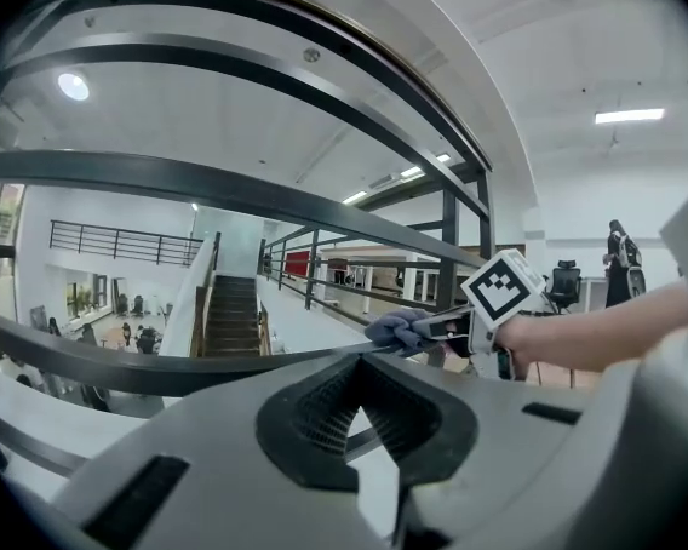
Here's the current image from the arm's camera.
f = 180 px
Query: Which is the more distant of pixel (x=235, y=222) and pixel (x=408, y=165)?
Result: Pixel (x=235, y=222)
Query: Which one is closer to the lens, pixel (x=498, y=365) or pixel (x=488, y=211), in this image?
Result: Pixel (x=498, y=365)
Query: What's the as-the-crow-flies distance from pixel (x=208, y=279) to pixel (x=285, y=301) in meters? Round it.
Result: 3.5 metres
Query: Guess how far pixel (x=285, y=301) is from the lens. (in meters) Round it.
Result: 2.5 metres
Query: distance from pixel (x=488, y=211) to pixel (x=235, y=222) in meters? Round it.
Result: 8.3 metres
